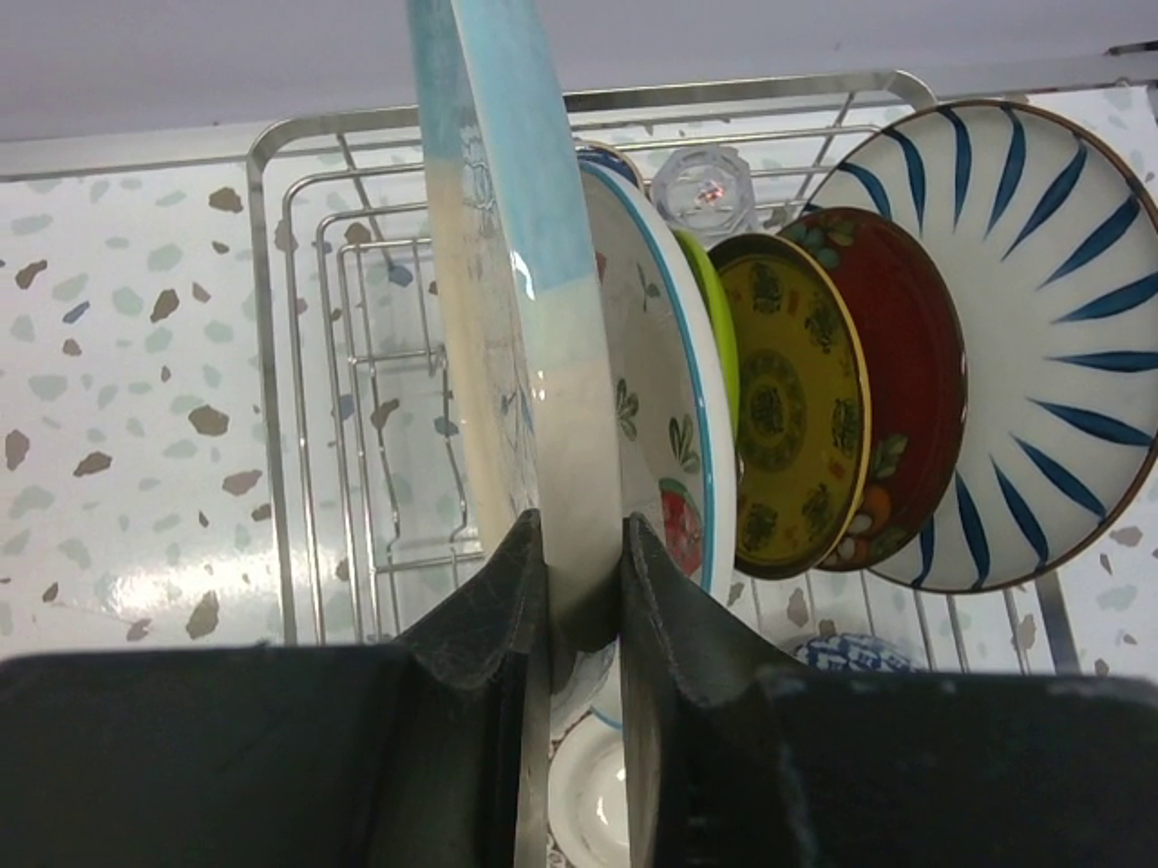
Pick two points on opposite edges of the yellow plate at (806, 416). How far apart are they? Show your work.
True span ≈ 13.2 cm
Edges: (783, 238), (810, 566)
Apparent span = √((810 - 783)² + (566 - 238)²) = 329 px
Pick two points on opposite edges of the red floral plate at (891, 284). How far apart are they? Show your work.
True span ≈ 13.8 cm
Edges: (863, 210), (902, 546)
Apparent span = √((902 - 863)² + (546 - 210)²) = 338 px
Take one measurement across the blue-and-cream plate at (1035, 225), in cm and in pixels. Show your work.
True span ≈ 18.4 cm
Edges: (964, 101), (1048, 569)
Apparent span = √((1048 - 964)² + (569 - 101)²) = 475 px
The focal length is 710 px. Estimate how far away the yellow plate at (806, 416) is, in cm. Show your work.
Distance = focal length × true span / apparent span = 710 × 13.2 / 329 = 28.5 cm
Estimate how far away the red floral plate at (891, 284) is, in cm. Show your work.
Distance = focal length × true span / apparent span = 710 × 13.8 / 338 = 29.0 cm
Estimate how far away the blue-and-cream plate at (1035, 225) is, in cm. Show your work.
Distance = focal length × true span / apparent span = 710 × 18.4 / 475 = 27.5 cm
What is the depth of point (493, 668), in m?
0.072
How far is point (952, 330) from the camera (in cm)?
25.3
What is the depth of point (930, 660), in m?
0.393
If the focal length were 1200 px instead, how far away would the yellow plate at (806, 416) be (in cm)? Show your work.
Distance = focal length × true span / apparent span = 1200 × 13.2 / 329 = 48.1 cm
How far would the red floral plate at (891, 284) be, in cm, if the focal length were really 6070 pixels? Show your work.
Distance = focal length × true span / apparent span = 6070 × 13.8 / 338 = 247.8 cm
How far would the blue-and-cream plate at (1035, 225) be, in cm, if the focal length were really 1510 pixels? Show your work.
Distance = focal length × true span / apparent span = 1510 × 18.4 / 475 = 58.5 cm
